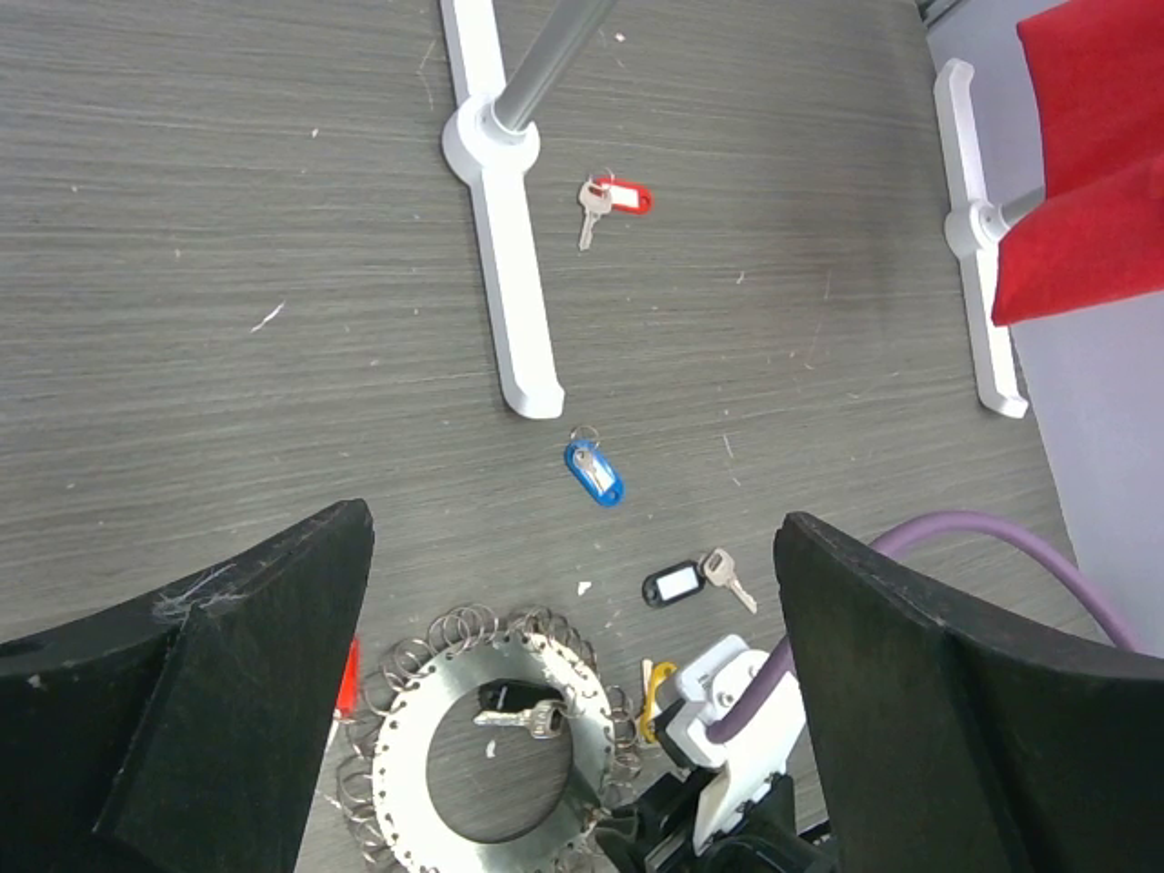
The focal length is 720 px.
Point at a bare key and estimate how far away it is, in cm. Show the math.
Position in the image: (717, 564)
Edge pixels: (709, 555), (753, 613)
Span in the image = √((753 - 709)² + (613 - 555)²) = 73 px
Actual span ≈ 5.2 cm
Distance = focal length · actual span / span in the image = 720 · 5.2 / 73 = 51.3 cm
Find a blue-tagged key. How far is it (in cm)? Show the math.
Position in the image: (588, 462)
Edge pixels: (571, 439), (615, 503)
Span in the image = √((615 - 571)² + (503 - 439)²) = 78 px
Actual span ≈ 5.0 cm
Distance = focal length · actual span / span in the image = 720 · 5.0 / 78 = 46.2 cm
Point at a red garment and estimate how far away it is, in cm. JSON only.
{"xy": [1088, 250], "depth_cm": 45.1}
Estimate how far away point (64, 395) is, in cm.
34.2
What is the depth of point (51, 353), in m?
0.344
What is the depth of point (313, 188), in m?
0.418
